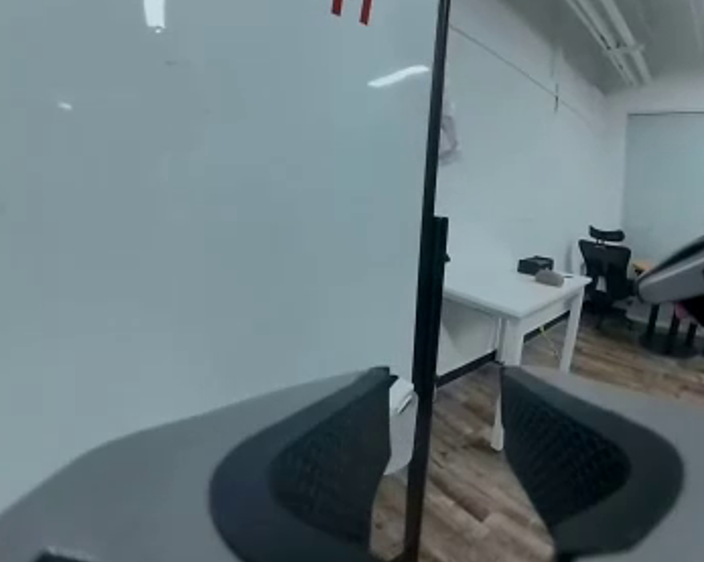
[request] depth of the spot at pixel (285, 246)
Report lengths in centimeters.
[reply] That's 30.9 centimeters.
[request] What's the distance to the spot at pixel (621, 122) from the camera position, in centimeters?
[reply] Estimated at 223.3 centimeters.
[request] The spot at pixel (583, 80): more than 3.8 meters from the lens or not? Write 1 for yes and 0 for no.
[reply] 0
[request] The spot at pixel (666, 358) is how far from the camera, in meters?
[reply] 1.720 meters from the camera.
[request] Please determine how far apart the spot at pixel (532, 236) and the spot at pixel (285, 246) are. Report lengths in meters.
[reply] Close to 2.272 meters.
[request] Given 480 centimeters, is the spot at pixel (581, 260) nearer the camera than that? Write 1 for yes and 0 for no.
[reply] 1
